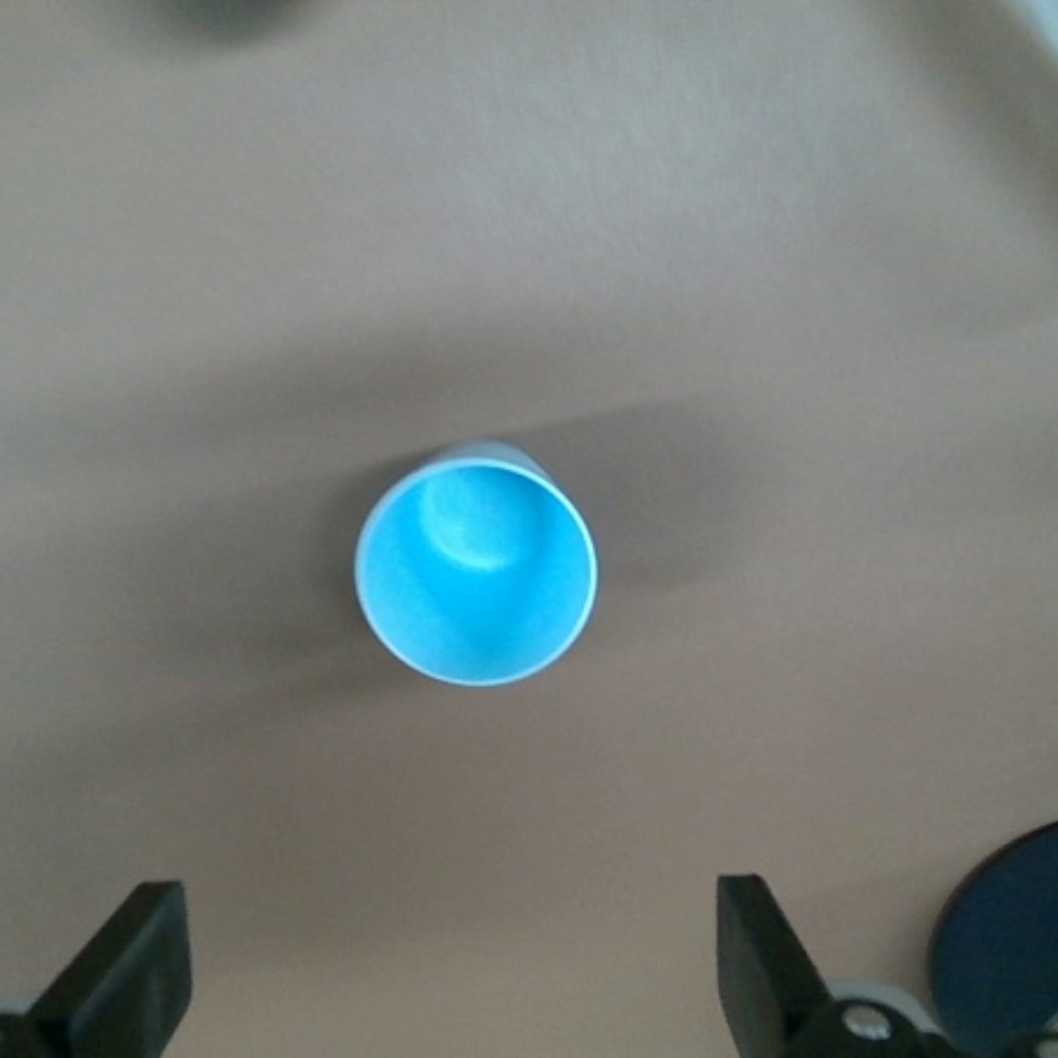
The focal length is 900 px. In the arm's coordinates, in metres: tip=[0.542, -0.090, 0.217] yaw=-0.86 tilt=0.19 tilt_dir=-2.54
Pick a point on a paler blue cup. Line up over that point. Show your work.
Paler blue cup: at (475, 559)
Spot straight below the gripper: (493, 552)
Offset right in the picture ≈ -0.008 m
Offset up in the picture ≈ -0.003 m
Picture right, in the arm's axes = (cos(yaw), sin(yaw)) = (cos(-0.86), sin(-0.86)) = (0.652, -0.758)
Picture up, in the arm's axes = (-sin(yaw), cos(yaw)) = (0.758, 0.652)
Move = offset right × picture right + offset up × picture up = -0.008 × (0.652, -0.758) + (-0.003) × (0.758, 0.652) = (-0.007, 0.004) m
Goal = tip + move = (0.542, -0.090) + (-0.007, 0.004) = (0.535, -0.086) m
Distance to move = √((-0.007)² + 0.004²) = 0.008 m
Lined up before moving (within 0.02 m)? 0.008 < 0.02, so yes
